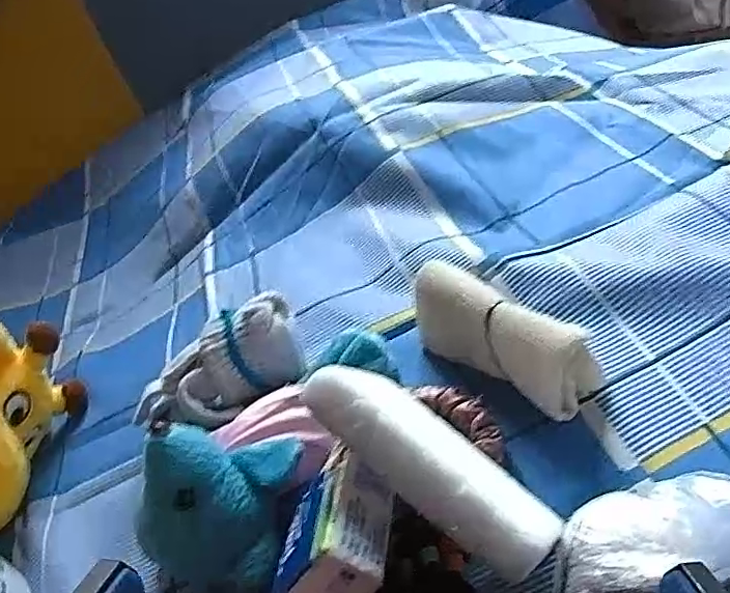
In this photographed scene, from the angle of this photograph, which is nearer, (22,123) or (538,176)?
(538,176)

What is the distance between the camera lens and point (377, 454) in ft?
0.66

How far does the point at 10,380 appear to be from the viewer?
1.203 feet

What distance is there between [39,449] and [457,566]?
347 mm

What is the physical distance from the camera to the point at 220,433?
0.922ft

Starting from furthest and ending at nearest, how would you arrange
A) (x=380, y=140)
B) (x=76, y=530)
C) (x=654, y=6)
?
(x=654, y=6), (x=380, y=140), (x=76, y=530)

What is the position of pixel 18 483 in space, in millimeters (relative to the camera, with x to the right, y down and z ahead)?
(-222, 111, 348)

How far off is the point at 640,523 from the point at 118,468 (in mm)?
308

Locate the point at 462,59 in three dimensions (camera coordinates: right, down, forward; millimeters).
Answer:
(92, -232, 585)

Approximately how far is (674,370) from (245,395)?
0.718 ft

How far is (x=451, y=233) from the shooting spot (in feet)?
1.30

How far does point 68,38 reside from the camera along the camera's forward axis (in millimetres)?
823

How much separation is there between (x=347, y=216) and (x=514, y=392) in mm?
219

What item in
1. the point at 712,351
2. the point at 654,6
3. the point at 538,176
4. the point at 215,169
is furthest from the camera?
the point at 654,6

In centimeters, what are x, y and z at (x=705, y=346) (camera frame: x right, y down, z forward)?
(15.3, 1.9, 25.8)

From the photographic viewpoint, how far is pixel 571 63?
0.53 meters

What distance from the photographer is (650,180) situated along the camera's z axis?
36.3cm

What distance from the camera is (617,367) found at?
270 mm

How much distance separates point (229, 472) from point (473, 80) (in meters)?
0.38

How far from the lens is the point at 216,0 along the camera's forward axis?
2.775 feet

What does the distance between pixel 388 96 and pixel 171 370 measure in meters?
0.30

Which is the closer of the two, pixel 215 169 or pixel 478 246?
pixel 478 246

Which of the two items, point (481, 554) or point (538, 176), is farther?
point (538, 176)
